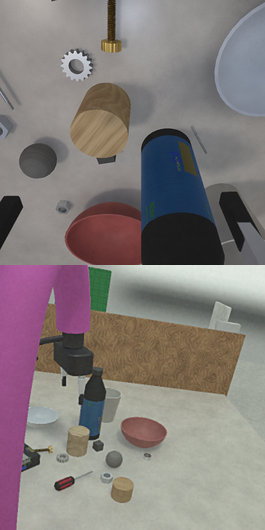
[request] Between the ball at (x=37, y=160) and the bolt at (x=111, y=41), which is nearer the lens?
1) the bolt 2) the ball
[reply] 1)
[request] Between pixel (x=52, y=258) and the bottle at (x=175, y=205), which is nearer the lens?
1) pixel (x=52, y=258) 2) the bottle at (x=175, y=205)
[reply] 2)
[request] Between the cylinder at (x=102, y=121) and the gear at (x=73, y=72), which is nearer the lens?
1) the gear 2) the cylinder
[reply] 2)
